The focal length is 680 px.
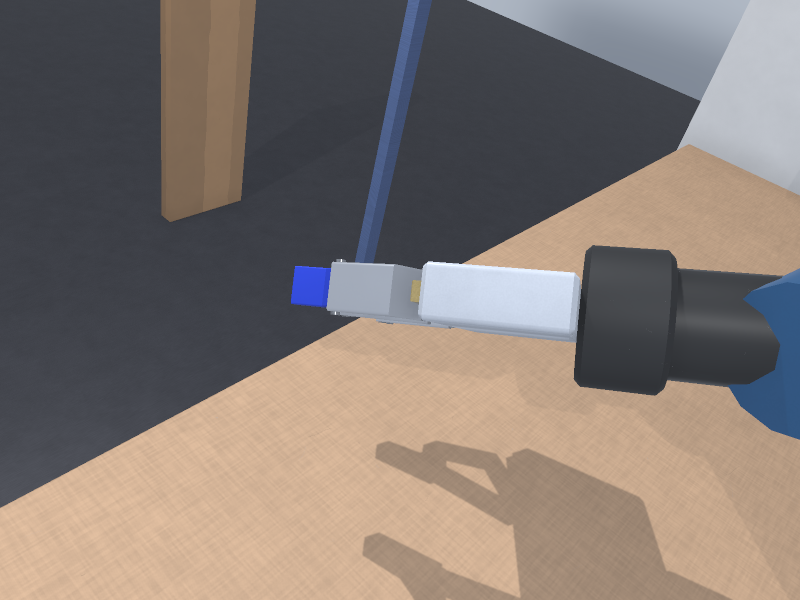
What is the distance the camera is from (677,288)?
0.296 m

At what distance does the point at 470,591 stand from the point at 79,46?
325.6 cm

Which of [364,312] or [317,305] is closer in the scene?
[364,312]

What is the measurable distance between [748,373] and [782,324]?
0.026m

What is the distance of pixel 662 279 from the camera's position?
297 mm

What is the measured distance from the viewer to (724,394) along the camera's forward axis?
20.81 inches

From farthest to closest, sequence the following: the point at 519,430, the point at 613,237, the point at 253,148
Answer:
1. the point at 253,148
2. the point at 613,237
3. the point at 519,430

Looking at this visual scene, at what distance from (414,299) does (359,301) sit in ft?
0.099

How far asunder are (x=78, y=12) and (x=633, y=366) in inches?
146.17

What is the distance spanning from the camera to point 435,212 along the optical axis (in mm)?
2480

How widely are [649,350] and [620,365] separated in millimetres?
14

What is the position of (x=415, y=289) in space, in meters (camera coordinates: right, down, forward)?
(0.007, -0.004, 0.289)

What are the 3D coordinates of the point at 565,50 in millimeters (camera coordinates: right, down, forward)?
(1113, -1678, 4592)

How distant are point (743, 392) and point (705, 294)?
0.048 metres

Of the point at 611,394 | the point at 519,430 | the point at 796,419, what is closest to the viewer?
the point at 796,419

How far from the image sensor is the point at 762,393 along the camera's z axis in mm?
297

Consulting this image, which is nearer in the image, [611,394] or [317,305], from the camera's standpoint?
[317,305]

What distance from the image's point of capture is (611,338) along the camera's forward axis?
0.298 m

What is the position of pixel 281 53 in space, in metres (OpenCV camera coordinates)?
(-0.596, -1.240, 3.435)

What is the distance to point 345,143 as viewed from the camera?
9.105 feet

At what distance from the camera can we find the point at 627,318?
295 millimetres

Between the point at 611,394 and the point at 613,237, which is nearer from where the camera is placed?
the point at 611,394

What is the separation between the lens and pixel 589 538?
395mm
